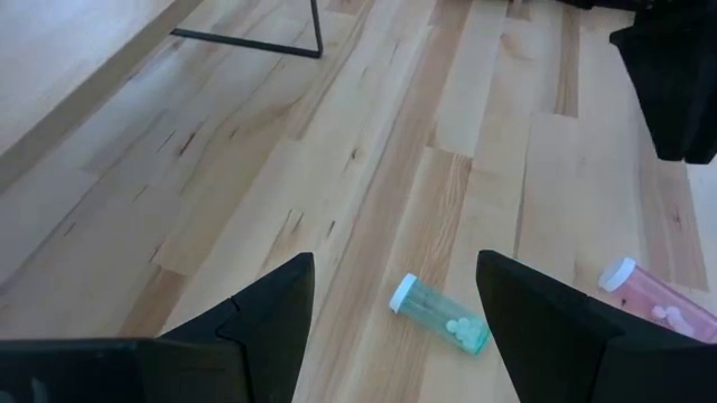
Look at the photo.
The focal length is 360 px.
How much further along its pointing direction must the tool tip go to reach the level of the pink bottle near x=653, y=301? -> 11.0 cm ahead.
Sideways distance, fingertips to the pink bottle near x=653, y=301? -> Around 18.6 cm right.
